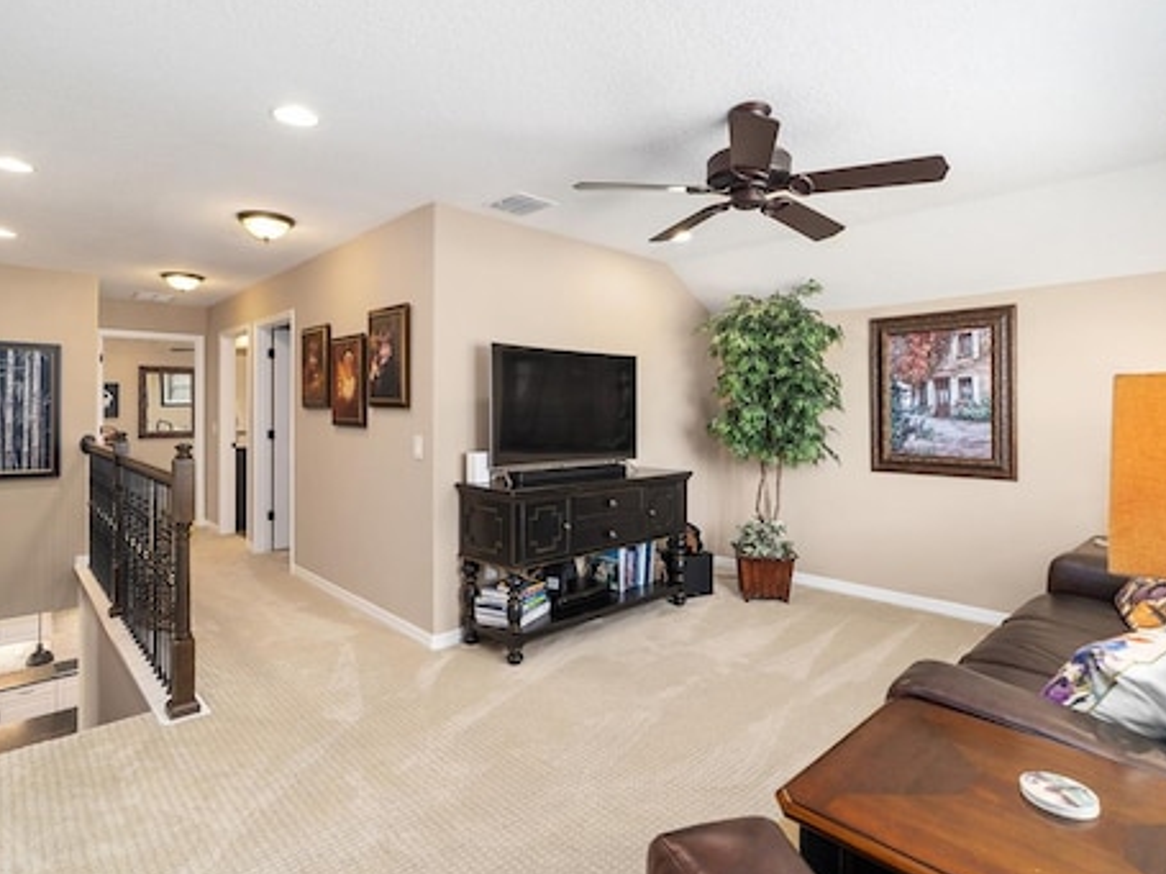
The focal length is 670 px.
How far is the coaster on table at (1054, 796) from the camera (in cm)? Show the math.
Edge pixels: (1017, 782), (1101, 810)
True size ≈ 15.0 cm
Size in the image = √((1101 - 1017)² + (810 - 782)²) = 89 px
Distance from the camera = focal length × true size / size in the image = 670 × 15.0 / 89 = 112.9 cm
